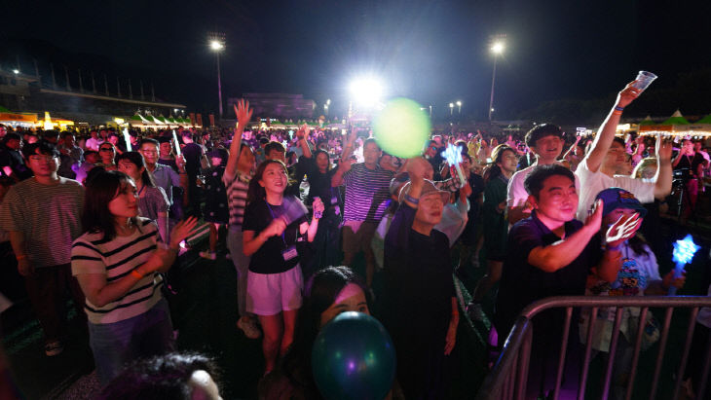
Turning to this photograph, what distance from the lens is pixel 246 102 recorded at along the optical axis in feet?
12.6

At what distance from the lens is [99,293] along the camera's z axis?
2.09 metres

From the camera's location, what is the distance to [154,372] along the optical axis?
1192mm

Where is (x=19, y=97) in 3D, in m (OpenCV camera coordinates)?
(-48.09, -14.66, 49.09)

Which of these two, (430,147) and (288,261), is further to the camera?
(430,147)

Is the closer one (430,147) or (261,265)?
(261,265)

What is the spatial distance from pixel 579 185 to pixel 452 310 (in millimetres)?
1775

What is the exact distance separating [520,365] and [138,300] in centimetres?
239

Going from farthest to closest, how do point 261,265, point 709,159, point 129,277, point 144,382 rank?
point 709,159
point 261,265
point 129,277
point 144,382

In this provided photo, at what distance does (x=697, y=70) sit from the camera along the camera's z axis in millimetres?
44250

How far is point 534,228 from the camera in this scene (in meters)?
2.17

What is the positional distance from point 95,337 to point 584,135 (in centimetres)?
2048

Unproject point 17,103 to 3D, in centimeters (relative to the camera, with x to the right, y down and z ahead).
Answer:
(-4758, -1356, 4816)

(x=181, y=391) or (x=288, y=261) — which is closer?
(x=181, y=391)

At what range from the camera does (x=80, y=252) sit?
207cm

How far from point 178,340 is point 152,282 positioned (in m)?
1.86

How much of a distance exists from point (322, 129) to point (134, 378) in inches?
1326

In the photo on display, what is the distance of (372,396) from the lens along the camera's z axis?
169 centimetres

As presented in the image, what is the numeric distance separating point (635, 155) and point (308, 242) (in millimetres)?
10524

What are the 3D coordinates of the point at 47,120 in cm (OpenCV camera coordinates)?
(-2028, -525, 2253)

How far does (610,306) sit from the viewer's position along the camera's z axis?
1.95 meters

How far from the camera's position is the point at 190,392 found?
3.85 ft

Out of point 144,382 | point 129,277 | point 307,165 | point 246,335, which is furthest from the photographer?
point 307,165
